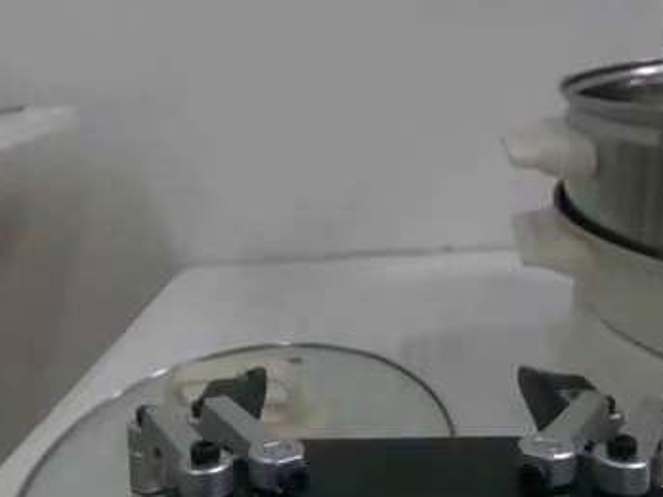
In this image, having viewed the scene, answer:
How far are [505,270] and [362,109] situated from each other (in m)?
0.234

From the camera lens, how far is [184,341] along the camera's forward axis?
597mm

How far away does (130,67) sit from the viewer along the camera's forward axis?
0.703 m

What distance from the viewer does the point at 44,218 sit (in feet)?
2.558

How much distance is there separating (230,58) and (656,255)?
0.518 metres

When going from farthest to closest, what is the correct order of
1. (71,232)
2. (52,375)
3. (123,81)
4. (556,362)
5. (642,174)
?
(52,375), (71,232), (123,81), (556,362), (642,174)

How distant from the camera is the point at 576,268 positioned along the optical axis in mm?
348

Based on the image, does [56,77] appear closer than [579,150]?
No

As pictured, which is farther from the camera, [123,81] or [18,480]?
[123,81]

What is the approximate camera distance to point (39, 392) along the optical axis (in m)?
0.870

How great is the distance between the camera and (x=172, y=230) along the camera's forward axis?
766 mm

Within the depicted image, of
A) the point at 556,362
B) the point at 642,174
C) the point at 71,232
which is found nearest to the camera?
the point at 642,174

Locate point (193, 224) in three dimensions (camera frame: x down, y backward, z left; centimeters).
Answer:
(-2.9, -75.9, 16.3)

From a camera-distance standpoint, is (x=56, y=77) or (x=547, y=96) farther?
(x=56, y=77)

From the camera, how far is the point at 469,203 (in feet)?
2.329

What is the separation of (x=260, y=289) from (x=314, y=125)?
0.191 m

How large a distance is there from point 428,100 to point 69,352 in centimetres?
56.4

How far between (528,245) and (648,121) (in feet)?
0.374

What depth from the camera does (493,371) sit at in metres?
0.493

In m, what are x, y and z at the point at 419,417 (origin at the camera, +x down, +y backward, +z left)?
(0.118, -0.440, -0.062)

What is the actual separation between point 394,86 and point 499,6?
0.444 feet

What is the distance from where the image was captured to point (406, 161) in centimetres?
70.2

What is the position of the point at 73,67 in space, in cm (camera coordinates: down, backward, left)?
(-20.3, -71.0, 28.9)
